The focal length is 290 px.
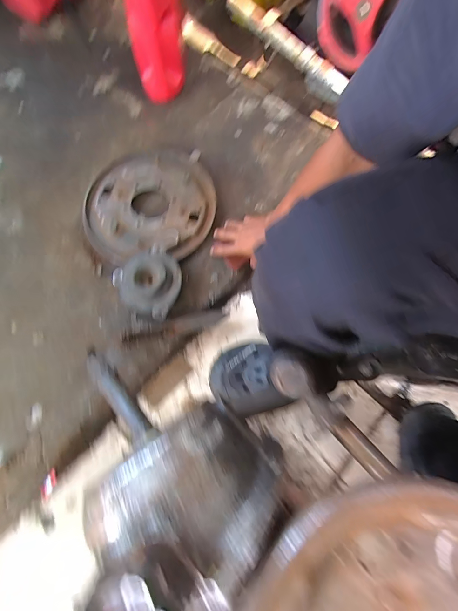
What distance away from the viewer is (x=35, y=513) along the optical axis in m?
0.524

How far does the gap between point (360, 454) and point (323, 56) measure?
31.44 inches

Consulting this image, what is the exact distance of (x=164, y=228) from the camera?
65.8 cm

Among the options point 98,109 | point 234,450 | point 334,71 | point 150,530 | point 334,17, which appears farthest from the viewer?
point 98,109

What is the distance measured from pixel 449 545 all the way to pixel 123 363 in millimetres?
519

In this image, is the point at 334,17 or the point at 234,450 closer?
the point at 234,450

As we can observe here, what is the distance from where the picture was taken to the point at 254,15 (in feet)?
2.163

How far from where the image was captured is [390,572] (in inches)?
8.75

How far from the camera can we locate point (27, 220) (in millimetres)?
664

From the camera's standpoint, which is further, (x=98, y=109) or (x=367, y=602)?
(x=98, y=109)

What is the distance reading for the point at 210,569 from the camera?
0.198 m

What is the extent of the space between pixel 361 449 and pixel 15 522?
0.629 m

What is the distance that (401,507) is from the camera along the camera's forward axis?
0.752ft

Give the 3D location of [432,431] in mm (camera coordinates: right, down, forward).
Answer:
(345, 214, 484)

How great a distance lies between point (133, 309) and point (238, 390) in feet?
0.882

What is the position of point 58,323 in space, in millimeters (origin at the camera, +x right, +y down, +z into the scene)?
(-361, 39, 606)

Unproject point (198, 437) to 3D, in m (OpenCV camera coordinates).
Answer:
(-0.026, 0.112, 0.243)

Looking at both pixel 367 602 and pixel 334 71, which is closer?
pixel 367 602

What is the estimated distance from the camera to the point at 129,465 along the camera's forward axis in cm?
22.8

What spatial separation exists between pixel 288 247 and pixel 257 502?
0.202 metres

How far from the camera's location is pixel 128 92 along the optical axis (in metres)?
0.740

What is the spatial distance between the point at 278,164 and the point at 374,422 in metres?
0.634

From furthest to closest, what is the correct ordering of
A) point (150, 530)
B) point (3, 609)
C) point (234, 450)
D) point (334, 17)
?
point (334, 17)
point (3, 609)
point (234, 450)
point (150, 530)
